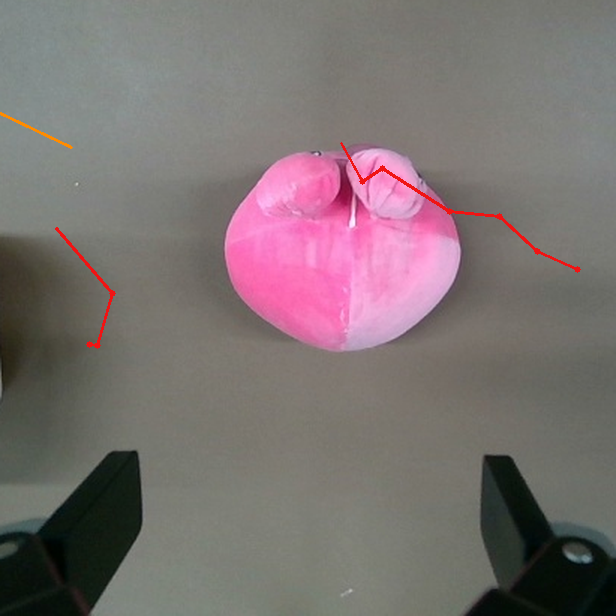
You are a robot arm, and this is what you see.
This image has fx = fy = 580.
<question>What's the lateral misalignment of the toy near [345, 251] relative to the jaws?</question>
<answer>Right by 0.6 cm.</answer>
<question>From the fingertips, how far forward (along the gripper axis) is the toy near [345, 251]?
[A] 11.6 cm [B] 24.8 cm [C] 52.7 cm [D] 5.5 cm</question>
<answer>[B]</answer>
